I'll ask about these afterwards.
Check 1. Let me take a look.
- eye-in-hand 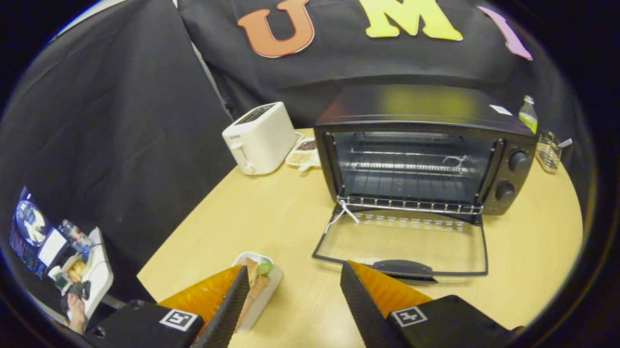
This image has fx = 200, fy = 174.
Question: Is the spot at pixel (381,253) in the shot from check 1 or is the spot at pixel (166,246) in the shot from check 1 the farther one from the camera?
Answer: The spot at pixel (166,246) in the shot from check 1

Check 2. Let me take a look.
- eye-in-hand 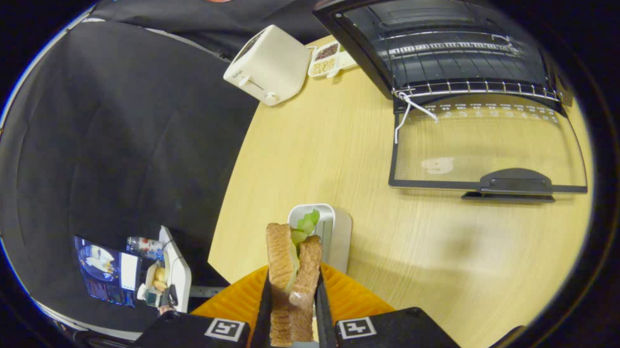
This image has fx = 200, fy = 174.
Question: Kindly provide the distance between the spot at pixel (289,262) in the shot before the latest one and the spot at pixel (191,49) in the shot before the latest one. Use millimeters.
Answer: Approx. 1111 mm

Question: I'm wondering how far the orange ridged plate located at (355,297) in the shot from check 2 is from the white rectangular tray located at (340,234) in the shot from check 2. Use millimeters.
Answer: Approx. 124 mm

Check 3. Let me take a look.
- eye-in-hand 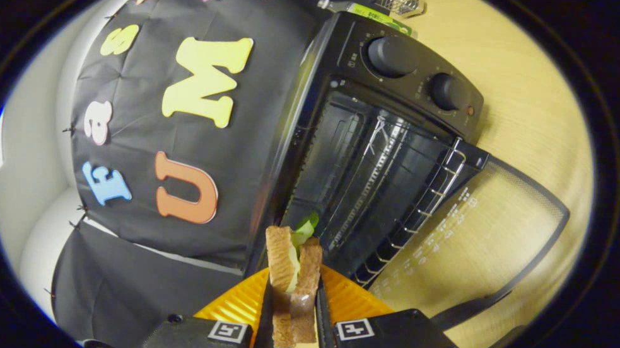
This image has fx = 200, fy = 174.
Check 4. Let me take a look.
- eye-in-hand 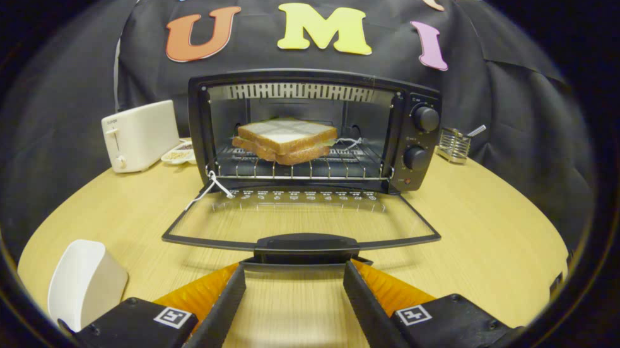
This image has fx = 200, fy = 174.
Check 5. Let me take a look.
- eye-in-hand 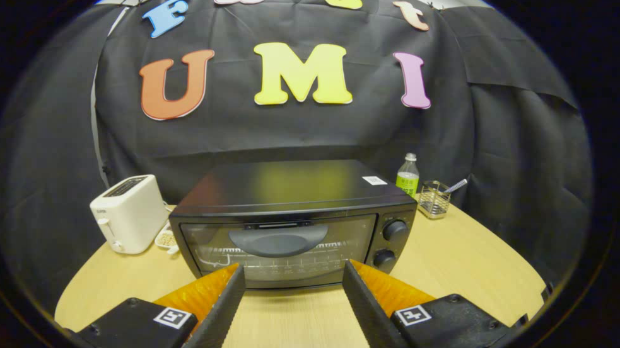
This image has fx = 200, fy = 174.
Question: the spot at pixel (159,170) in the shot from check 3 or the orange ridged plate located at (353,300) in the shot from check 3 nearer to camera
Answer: The orange ridged plate located at (353,300) in the shot from check 3

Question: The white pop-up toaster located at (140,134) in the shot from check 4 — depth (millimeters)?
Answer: Approx. 305 mm

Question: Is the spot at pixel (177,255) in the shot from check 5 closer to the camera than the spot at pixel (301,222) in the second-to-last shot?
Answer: No

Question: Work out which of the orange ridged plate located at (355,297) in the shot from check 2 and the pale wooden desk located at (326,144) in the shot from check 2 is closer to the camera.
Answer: The orange ridged plate

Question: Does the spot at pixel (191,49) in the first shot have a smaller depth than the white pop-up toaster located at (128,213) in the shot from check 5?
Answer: No

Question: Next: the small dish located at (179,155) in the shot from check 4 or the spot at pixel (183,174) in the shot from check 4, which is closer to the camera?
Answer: The spot at pixel (183,174) in the shot from check 4

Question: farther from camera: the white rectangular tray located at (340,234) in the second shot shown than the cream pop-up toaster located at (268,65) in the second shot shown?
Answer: No

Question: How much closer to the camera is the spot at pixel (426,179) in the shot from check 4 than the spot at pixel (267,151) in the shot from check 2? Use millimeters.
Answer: 71 mm

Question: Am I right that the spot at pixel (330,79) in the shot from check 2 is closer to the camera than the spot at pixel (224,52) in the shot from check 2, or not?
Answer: Yes

